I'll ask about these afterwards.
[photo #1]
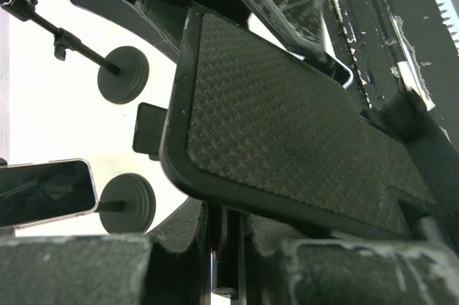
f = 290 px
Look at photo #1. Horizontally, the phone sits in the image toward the left.
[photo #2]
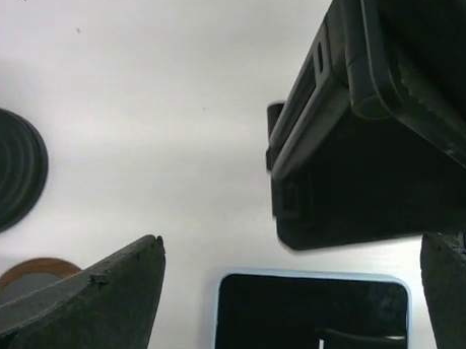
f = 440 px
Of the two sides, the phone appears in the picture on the right.
